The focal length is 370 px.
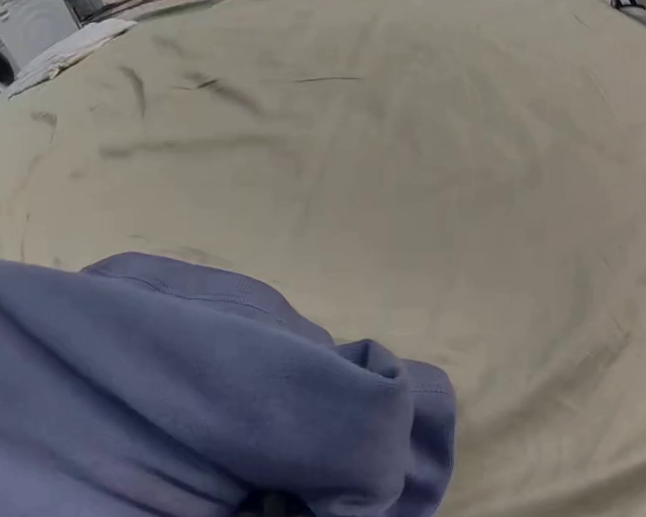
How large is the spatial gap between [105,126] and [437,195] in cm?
27.8

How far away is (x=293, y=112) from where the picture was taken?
9.05 inches

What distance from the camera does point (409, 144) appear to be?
0.195 meters

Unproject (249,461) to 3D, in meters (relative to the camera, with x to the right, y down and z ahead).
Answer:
(-0.018, 0.051, 0.082)

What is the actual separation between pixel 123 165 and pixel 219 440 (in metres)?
0.215

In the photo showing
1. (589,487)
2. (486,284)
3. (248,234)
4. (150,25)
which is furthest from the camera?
(150,25)

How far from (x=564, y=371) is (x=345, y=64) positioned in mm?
254

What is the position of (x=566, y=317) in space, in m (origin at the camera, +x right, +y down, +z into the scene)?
(0.095, 0.018, 0.124)

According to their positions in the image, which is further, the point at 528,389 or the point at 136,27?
the point at 136,27

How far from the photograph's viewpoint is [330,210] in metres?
0.170

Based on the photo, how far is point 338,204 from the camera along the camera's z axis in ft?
0.563

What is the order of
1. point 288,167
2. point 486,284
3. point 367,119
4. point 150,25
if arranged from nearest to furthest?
point 486,284 < point 288,167 < point 367,119 < point 150,25

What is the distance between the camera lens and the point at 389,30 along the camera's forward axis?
31.6 cm

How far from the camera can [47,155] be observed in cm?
27.9

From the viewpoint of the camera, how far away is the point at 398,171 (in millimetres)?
182

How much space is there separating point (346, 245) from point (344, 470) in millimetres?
95

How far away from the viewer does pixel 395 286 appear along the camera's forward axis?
14.1 centimetres

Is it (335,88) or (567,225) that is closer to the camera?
(567,225)

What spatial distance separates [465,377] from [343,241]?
0.242 ft

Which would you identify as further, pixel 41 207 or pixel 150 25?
pixel 150 25

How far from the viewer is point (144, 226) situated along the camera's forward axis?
184 millimetres

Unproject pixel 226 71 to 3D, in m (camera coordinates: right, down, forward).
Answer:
(-0.078, -0.168, 0.296)

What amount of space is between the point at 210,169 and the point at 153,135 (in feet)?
0.267
